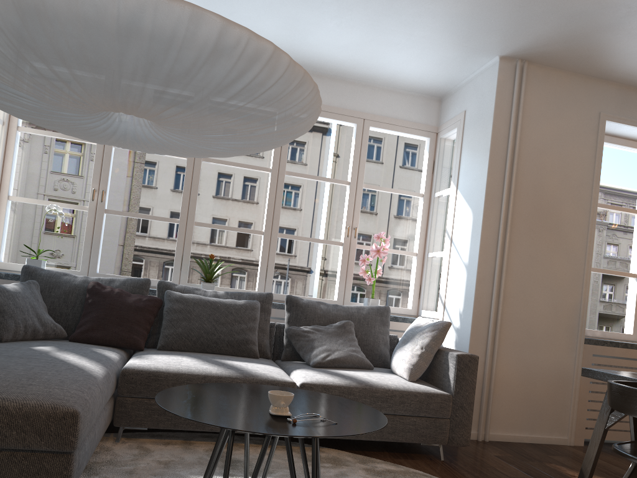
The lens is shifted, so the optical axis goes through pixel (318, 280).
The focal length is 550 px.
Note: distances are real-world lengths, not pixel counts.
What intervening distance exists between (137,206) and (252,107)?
195 feet

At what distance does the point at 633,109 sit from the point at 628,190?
5676 centimetres

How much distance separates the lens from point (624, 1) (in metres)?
3.18

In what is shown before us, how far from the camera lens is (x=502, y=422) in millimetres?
4017

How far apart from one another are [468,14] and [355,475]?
9.46 feet

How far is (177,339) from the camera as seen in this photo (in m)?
3.54

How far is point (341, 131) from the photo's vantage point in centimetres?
5548

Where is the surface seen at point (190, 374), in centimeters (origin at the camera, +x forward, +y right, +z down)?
(296, -69, 51)

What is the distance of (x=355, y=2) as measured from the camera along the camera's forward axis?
11.6 ft

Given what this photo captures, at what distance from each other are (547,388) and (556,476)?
973 millimetres

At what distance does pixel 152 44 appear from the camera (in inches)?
60.2

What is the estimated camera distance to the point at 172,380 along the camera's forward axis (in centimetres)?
292

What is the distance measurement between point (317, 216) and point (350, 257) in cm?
5355

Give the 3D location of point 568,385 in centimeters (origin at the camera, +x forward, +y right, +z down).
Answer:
(414, 189, 79)

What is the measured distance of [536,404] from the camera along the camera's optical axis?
4.08m

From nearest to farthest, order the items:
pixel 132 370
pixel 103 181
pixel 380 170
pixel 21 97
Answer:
pixel 21 97 → pixel 132 370 → pixel 103 181 → pixel 380 170

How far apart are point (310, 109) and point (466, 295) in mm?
2455

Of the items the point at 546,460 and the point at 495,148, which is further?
the point at 495,148

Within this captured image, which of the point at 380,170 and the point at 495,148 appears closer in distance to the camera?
the point at 495,148

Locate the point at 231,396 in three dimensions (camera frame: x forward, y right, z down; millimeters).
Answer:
(2112, -336, 444)

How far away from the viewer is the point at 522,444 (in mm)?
3981

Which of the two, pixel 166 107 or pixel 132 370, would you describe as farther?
pixel 132 370

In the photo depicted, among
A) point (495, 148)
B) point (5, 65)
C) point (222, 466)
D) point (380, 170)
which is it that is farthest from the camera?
point (380, 170)
